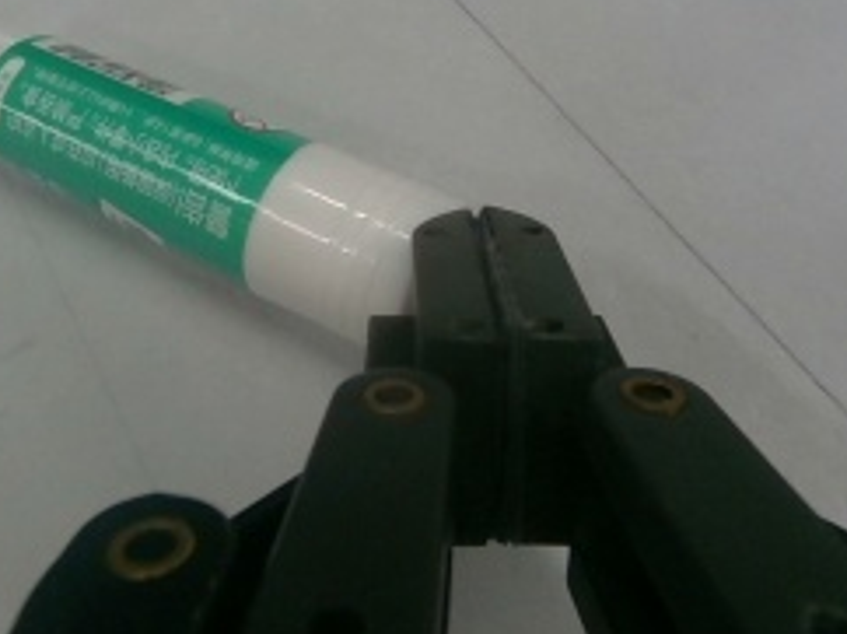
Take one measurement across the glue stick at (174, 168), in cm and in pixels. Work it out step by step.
Physical span ~ 2.3 cm
Edge pixels: (144, 232), (207, 99)
Apparent span = sqrt((207 - 144)**2 + (232 - 99)**2) = 147 px
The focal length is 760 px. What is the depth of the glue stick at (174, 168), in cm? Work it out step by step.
Depth = focal length * physical span / apparent span = 760 * 2.3 / 147 = 11.9 cm
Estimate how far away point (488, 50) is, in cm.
14.4
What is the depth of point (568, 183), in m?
0.131
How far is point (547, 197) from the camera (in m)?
0.130
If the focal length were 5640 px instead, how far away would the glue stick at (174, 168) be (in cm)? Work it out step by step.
Depth = focal length * physical span / apparent span = 5640 * 2.3 / 147 = 88.2 cm
